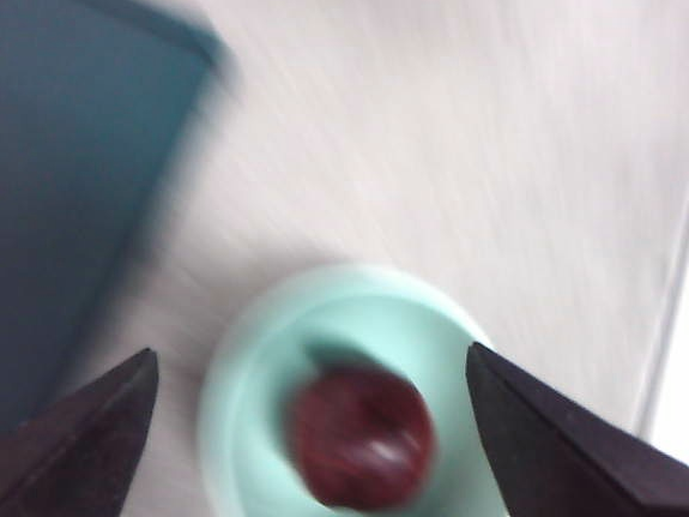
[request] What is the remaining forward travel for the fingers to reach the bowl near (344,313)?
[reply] 11cm.
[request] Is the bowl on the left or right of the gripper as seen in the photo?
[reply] Right.
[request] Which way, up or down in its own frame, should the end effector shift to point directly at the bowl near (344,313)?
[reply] Down.
